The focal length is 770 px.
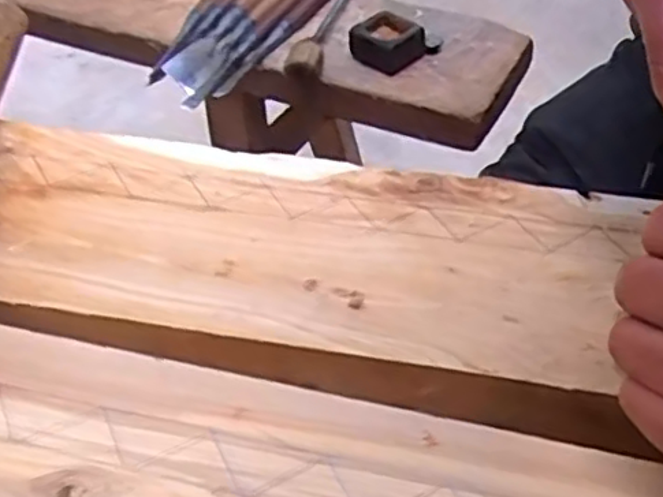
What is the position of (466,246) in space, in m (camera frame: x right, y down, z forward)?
(0.064, -0.001, 0.358)

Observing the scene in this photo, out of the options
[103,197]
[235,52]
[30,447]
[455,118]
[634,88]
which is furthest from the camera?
[235,52]

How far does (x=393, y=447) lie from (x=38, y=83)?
4.398 feet

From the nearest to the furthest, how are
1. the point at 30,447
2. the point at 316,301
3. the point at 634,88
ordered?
the point at 30,447
the point at 316,301
the point at 634,88

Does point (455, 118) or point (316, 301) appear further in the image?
point (455, 118)

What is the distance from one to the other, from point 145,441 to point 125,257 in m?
0.10

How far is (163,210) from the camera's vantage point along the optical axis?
399mm

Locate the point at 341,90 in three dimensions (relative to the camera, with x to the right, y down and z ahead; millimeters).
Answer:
(9, -127, 617)

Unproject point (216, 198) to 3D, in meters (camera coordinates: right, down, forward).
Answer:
(-0.056, -0.026, 0.401)

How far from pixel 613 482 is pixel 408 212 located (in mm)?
165

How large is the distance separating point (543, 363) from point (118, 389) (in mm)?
169

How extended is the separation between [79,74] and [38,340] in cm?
124.8

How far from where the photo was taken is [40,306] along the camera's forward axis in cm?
36.1

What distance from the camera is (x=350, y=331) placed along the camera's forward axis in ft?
1.09

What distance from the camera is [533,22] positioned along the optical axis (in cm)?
168.8

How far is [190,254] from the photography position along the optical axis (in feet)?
1.23

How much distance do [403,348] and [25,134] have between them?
25.0 centimetres

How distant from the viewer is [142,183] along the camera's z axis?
1.364 feet

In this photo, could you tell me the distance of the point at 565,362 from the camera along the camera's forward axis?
1.013 feet

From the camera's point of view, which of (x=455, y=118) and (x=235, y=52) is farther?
(x=235, y=52)

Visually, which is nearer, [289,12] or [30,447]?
[30,447]

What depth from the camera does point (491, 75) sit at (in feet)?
2.02

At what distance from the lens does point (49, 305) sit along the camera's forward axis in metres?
0.36
